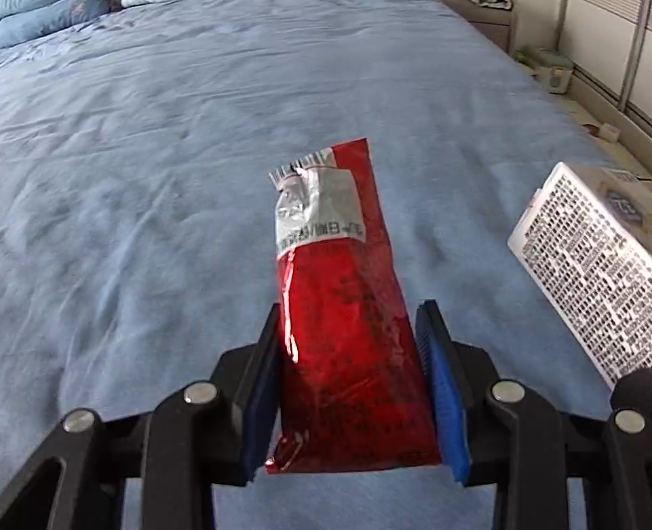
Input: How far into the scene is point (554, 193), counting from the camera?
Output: 0.115m
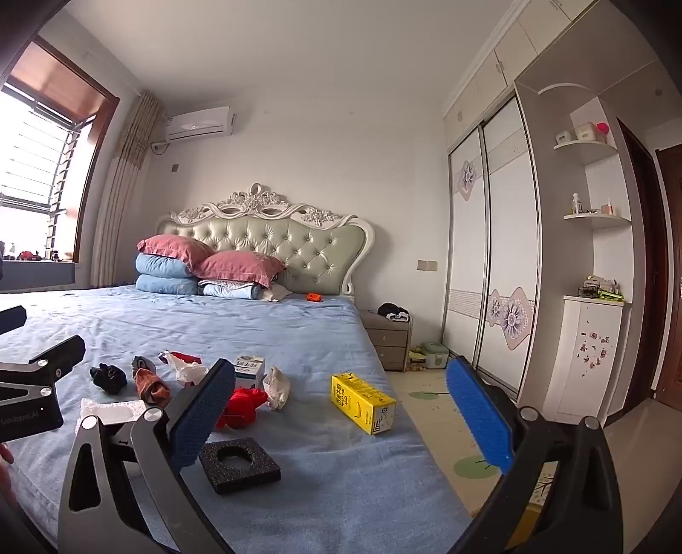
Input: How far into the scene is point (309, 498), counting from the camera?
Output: 0.180m
